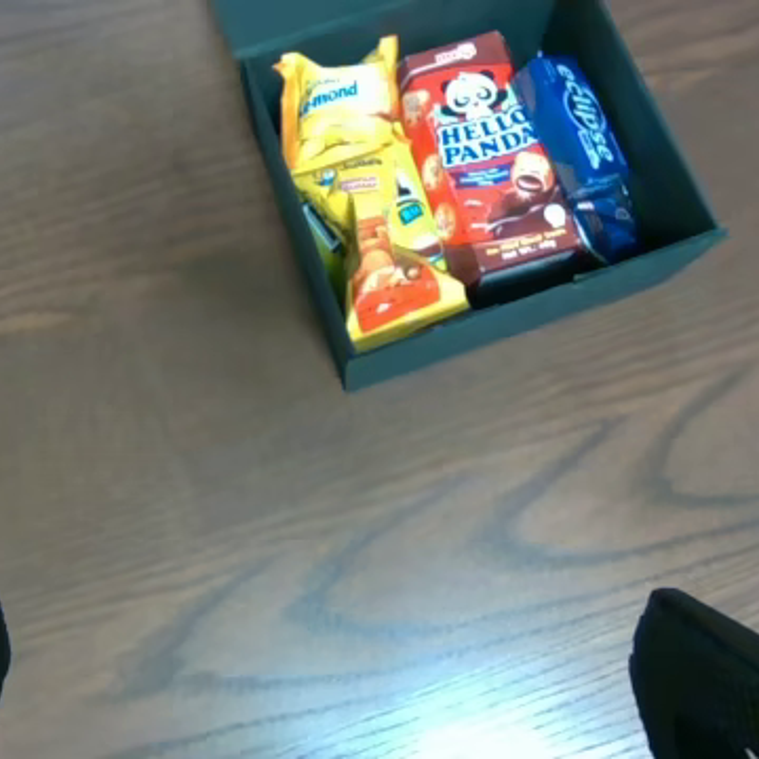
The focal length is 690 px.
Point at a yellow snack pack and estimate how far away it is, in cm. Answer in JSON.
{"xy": [338, 102], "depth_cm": 38.2}
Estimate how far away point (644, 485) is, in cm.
38.9
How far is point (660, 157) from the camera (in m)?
0.356
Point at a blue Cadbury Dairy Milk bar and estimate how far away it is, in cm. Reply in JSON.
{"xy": [553, 91], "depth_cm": 37.5}
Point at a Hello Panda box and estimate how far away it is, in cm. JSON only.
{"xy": [492, 180], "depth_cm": 38.0}
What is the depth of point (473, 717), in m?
0.369
